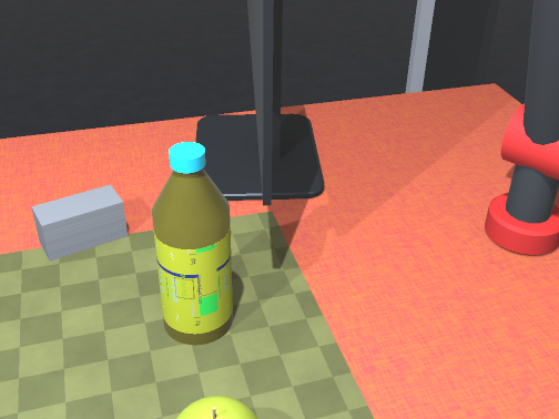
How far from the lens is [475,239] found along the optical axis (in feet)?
2.60

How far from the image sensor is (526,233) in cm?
75.0

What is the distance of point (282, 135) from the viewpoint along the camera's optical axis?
97.0 centimetres

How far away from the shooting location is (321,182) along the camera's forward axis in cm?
87.0

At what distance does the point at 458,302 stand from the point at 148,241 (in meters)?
0.35

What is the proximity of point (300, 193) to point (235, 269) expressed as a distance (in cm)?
15.8

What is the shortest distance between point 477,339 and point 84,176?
53.3 centimetres

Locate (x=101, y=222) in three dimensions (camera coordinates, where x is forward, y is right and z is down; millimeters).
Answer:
(757, -198, 14)

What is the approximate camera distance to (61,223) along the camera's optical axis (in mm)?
731

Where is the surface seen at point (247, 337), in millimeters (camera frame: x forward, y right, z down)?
(658, -31, 124)

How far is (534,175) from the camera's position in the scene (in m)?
0.73

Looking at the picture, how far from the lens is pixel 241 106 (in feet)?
9.59

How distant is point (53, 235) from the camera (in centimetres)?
73.4

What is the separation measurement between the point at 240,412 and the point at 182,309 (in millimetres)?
144

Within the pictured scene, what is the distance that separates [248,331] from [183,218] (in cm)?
15.5

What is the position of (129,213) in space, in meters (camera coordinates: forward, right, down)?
(0.825, -0.183, 0.005)

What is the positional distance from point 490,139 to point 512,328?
398 mm

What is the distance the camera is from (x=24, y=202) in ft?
2.76
